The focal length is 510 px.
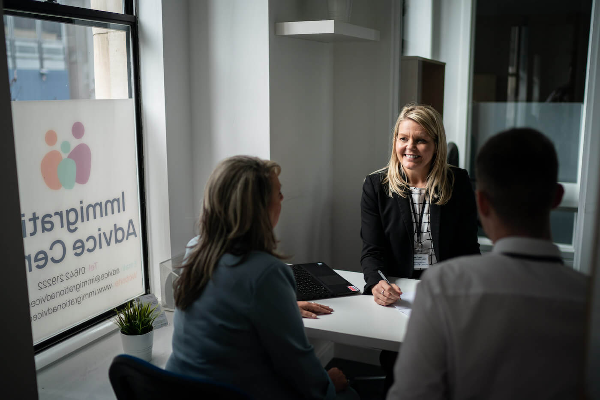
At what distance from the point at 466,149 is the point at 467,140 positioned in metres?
0.05

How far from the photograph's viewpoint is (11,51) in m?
1.76

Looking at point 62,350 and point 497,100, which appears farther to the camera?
point 497,100

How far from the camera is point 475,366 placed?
2.93 feet

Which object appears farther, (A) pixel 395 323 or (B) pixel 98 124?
(B) pixel 98 124

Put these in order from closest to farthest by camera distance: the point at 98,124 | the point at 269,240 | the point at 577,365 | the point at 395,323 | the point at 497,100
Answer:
the point at 577,365 → the point at 269,240 → the point at 395,323 → the point at 98,124 → the point at 497,100

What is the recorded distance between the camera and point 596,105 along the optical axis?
245 centimetres

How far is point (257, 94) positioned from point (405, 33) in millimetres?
1012

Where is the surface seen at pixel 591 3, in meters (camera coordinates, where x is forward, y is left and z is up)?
(2.40, -1.37, 0.92)

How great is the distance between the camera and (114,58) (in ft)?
7.34

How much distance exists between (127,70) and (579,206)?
2.27 meters

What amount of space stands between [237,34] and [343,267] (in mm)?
1502

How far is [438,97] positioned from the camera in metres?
2.81

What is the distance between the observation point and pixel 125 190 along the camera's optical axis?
2320mm

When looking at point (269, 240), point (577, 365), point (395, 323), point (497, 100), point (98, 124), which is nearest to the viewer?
point (577, 365)

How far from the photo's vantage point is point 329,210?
3.07 meters

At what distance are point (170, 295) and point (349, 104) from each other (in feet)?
4.79

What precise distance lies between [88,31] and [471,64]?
1898 millimetres

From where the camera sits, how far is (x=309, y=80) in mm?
2721

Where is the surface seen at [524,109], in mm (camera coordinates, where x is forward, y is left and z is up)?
(2654, -1165, 467)

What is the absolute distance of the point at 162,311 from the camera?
6.93 ft

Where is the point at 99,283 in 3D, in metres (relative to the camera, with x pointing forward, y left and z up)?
(2.20, 0.87, -0.36)

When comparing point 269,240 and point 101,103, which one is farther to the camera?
point 101,103
